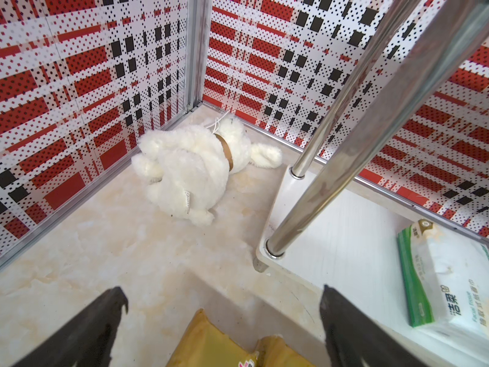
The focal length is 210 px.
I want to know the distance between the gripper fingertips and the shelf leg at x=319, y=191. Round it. approx. 14 cm
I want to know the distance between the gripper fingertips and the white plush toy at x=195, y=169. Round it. approx. 22 cm
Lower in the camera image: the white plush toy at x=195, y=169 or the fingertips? the fingertips
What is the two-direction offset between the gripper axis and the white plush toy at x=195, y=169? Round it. left: 3 cm; down: 3 cm
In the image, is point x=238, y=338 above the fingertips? no
